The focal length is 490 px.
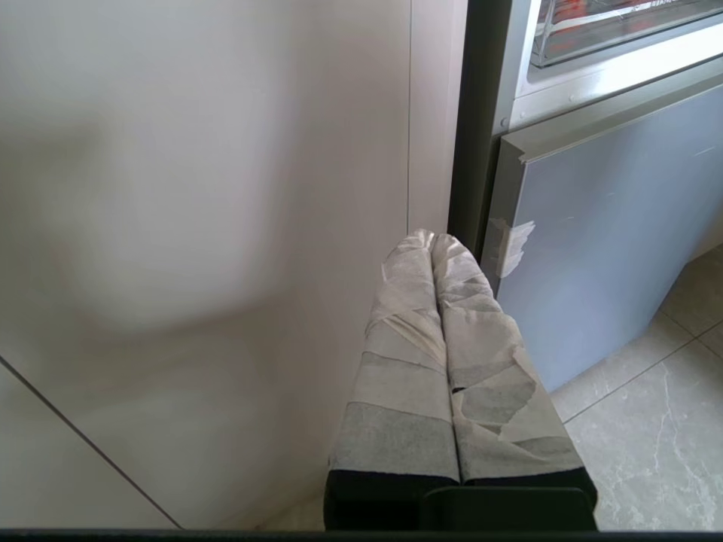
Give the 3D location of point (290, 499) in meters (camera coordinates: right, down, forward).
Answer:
(-0.153, 0.486, 1.056)

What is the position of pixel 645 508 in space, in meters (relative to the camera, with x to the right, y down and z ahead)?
(0.611, 0.512, 1.028)

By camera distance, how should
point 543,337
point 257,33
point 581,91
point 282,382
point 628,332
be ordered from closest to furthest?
point 257,33 → point 581,91 → point 282,382 → point 543,337 → point 628,332

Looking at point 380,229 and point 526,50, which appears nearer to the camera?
point 526,50

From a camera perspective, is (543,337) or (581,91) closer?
(581,91)

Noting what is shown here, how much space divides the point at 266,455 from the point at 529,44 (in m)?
0.752

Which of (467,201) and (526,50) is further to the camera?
(467,201)

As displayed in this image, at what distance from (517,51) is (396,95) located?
0.479 feet

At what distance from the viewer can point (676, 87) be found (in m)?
0.659

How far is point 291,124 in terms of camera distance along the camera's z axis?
48.0cm

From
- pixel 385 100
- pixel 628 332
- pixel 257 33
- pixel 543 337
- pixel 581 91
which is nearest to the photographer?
pixel 257 33

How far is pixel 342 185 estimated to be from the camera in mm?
560

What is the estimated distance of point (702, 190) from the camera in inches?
33.75

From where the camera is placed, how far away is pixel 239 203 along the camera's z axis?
510 millimetres

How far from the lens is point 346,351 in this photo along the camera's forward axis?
2.566 ft

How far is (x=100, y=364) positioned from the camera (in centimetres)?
56.2

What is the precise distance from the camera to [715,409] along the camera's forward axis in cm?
116.5

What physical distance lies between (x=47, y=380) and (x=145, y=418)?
147mm

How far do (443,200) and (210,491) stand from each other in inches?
25.23

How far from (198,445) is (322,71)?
1.891 feet

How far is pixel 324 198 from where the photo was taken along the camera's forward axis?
0.560 m

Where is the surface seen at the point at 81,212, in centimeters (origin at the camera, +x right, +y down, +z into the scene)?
(-24.2, -5.1, 43.8)

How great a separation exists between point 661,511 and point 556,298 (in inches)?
23.31
